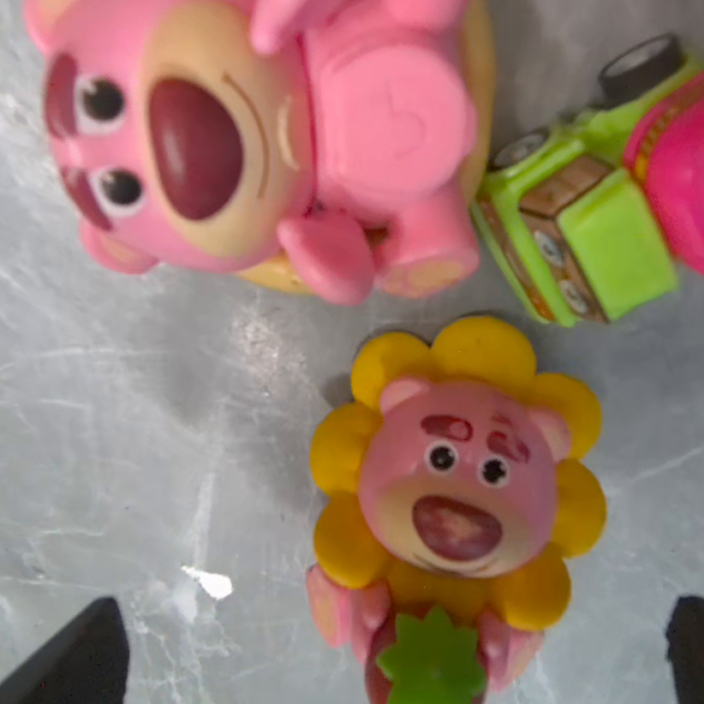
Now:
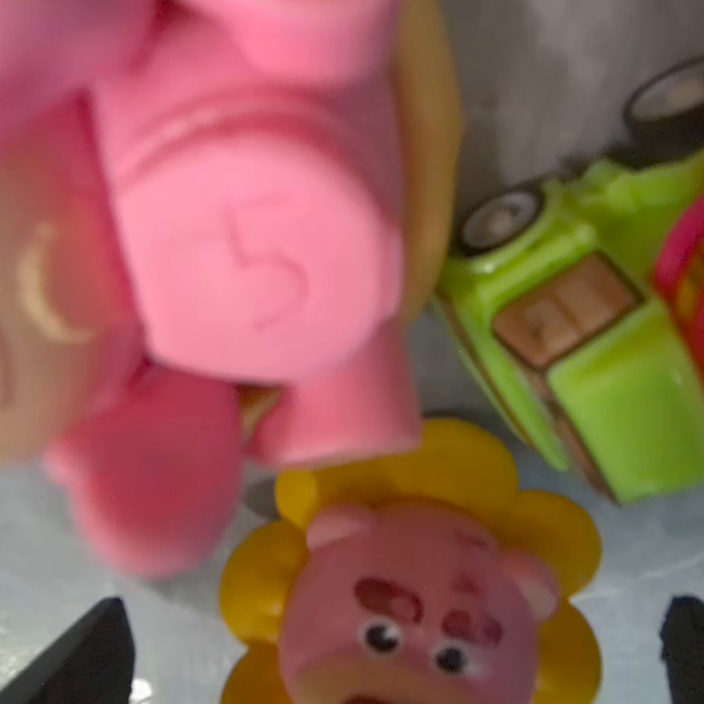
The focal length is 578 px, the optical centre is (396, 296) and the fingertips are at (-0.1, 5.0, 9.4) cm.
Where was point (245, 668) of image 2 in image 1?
[330, 512]
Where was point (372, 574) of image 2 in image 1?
[433, 413]
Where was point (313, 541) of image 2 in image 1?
[384, 405]
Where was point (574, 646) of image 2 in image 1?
[584, 489]
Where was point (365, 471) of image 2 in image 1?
[421, 355]
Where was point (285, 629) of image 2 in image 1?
[363, 476]
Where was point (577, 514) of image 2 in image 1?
[584, 391]
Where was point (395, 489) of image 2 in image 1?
[444, 370]
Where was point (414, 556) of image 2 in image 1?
[464, 402]
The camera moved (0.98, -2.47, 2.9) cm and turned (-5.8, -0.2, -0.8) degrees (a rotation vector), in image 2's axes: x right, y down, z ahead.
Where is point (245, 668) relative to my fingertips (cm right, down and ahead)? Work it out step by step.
In image 1: (330, 512)
Lens distortion: small
Without the rotation = (330, 512) rotated by (5.8, 0.2, 0.8) degrees = (332, 447)
Disparity in y = 447 - 668 = -221 px
Pixels from centre = 447 - 296 = 151 px
Depth = (focal length * move down - pixels from centre * move ahead) / disparity = (578 * (-2.47) - 151 * 2.9) / (-221) = (-1427.66 - 437.9) / (-221) = -1865.56 / (-221) = 8.4 cm
Right of the camera ≈ -2.2 cm
Down from the camera ≈ 5.1 cm
Offset = (right, down, depth) - fingertips = (-2.2, 5.1, 8.4) - (-0.1, 5.0, 9.4) = (-2.1, 0.1, -1.0) cm
Is that point where the fingertips would close? maybe
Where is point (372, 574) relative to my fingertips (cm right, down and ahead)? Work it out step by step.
In image 1: (433, 413)
Lens distortion: small
Without the rotation = (433, 413) rotated by (5.8, 0.2, 0.8) degrees = (433, 354)
Disparity in y = 354 - 574 = -220 px
Pixels from centre = 354 - 296 = 58 px
Depth = (focal length * move down - pixels from centre * move ahead) / disparity = (578 * (-2.47) - 58 * 2.9) / (-220) = (-1427.66 - 168.2) / (-220) = -1595.86 / (-220) = 7.3 cm
Right of the camera ≈ -0.3 cm
Down from the camera ≈ 3.3 cm
Offset = (right, down, depth) - fingertips = (-0.3, 3.3, 7.3) - (-0.1, 5.0, 9.4) = (-0.2, -1.7, -2.1) cm
Is that point where the fingertips would close? no
